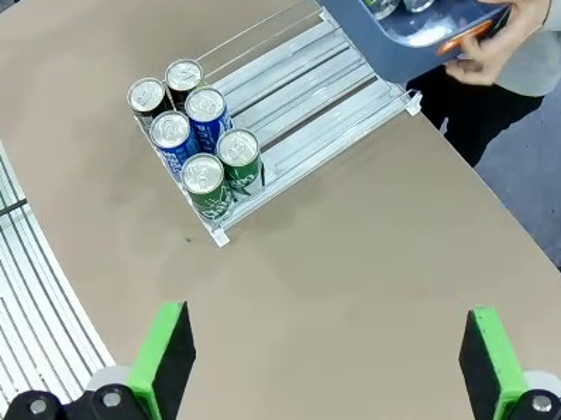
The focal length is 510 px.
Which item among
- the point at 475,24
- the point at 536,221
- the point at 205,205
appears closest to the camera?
the point at 475,24

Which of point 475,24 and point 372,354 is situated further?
point 372,354

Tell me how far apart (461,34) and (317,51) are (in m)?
0.335

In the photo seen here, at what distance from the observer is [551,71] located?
0.726 m

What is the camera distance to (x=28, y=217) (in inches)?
34.35

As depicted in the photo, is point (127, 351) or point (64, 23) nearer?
point (127, 351)

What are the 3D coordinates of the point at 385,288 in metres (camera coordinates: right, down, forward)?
(0.145, 0.110, 0.693)

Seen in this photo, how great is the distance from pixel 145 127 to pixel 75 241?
0.206 m

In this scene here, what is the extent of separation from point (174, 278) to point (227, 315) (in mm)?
92

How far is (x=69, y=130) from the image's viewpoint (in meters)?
0.782

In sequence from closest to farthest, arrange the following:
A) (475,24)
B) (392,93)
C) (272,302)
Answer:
(475,24) < (272,302) < (392,93)

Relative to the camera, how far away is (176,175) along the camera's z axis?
715 millimetres

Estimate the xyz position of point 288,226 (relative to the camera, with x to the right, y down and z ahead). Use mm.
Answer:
(11, 23, 724)

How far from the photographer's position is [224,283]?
2.299ft

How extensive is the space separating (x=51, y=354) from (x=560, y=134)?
183.3 cm

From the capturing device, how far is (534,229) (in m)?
1.642

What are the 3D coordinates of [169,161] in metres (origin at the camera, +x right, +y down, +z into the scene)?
(-0.149, -0.064, 0.668)

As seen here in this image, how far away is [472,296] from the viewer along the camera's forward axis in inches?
26.92

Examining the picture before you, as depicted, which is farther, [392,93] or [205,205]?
[392,93]

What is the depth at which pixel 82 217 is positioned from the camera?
28.99 inches

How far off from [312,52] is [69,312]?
1.991 ft

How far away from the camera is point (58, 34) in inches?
33.16

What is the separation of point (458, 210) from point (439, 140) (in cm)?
11.7
